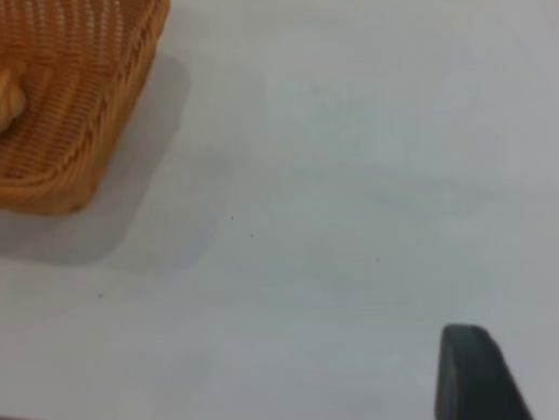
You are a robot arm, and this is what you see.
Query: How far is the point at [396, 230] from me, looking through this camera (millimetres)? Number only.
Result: 469
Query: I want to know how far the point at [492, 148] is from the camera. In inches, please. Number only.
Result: 19.9
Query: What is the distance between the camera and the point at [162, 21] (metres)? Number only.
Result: 0.464
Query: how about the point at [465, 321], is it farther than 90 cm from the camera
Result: no
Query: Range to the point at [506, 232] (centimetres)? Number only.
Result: 46.8
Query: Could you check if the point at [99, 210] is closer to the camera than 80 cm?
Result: yes
